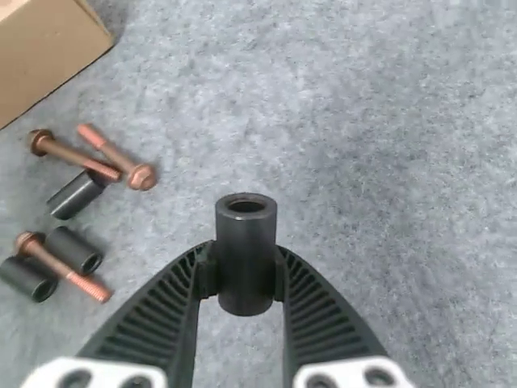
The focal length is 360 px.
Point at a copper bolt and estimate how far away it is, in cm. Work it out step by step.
Position in the image: (27, 244)
Edge pixels: (17, 237), (111, 293)
Size in the image = sqrt((111 - 17)**2 + (293 - 237)**2) = 109 px
True size ~ 7.4 cm
Depth = focal length * true size / size in the image = 360 * 7.4 / 109 = 24.4 cm
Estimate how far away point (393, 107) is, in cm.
24.3
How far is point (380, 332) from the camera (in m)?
0.214
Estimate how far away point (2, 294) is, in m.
0.253
